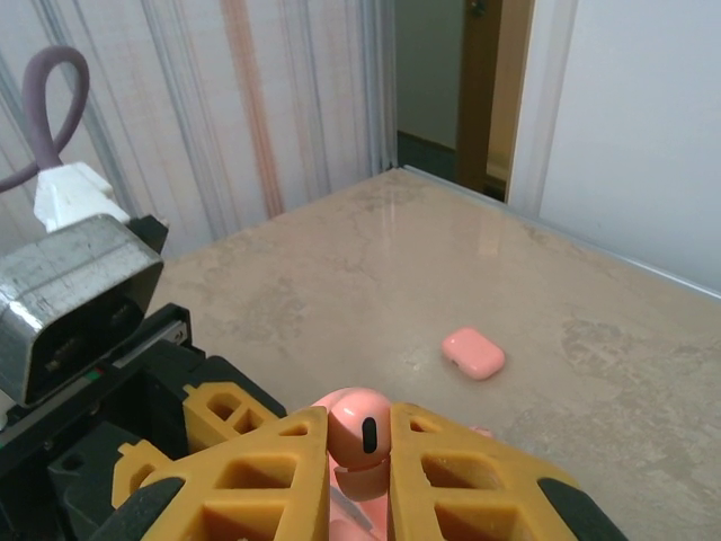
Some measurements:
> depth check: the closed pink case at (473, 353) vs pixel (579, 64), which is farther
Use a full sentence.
Of the pair the closed pink case at (473, 353) and pixel (579, 64), the one farther out is pixel (579, 64).
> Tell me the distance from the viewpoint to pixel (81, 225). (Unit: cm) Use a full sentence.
Pixel (81, 225) appears at a camera distance of 11.8 centimetres.
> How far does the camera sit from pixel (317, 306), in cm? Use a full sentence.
In this image, the depth of pixel (317, 306) is roughly 54.0 centimetres.
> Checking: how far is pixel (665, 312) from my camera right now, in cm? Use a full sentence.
The estimated depth of pixel (665, 312) from the camera is 48.6 centimetres.
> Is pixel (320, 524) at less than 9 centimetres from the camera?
Yes.
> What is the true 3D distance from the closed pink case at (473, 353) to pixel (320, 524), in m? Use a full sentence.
The real-world distance between the closed pink case at (473, 353) and pixel (320, 524) is approximately 0.393 metres.
